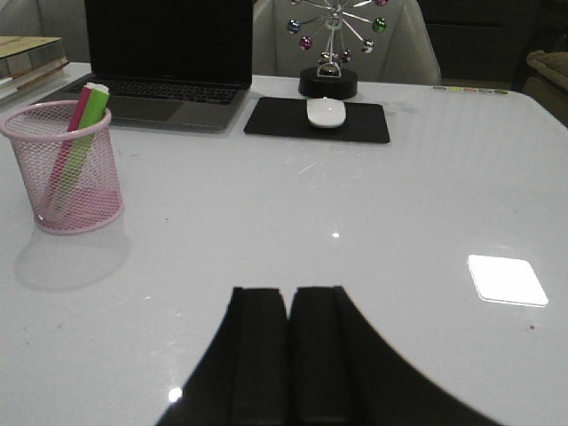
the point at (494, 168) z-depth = 55.2 cm
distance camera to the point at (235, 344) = 9.2 cm
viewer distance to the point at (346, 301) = 10.8 cm
